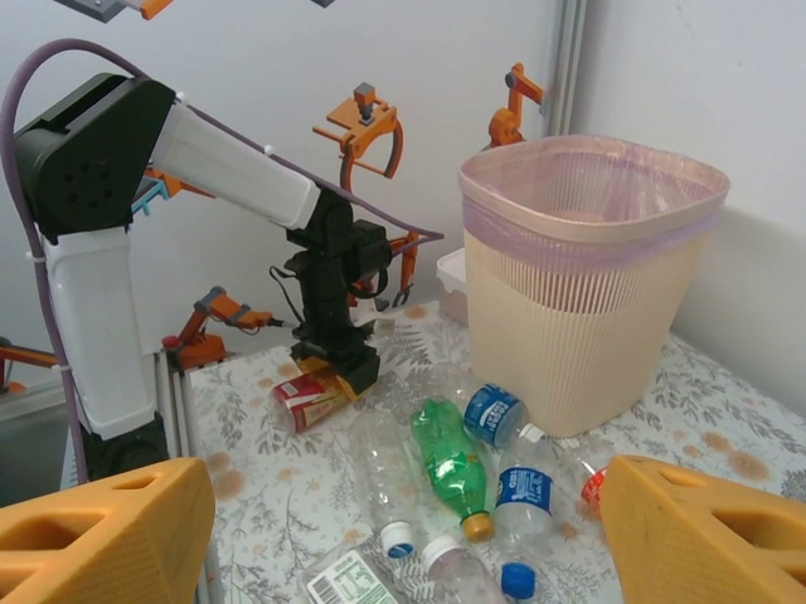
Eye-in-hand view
Prompt: I need to line up with the bin @ [588, 227]. How far sideways? Measure in centimetres. Return JSON. Use signs: + is right.
Response: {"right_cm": 16.1}

Prompt: What's the depth of the bin @ [588, 227] in this frame? Measure in centimetres. Return JSON.
Response: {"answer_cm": 43.3}

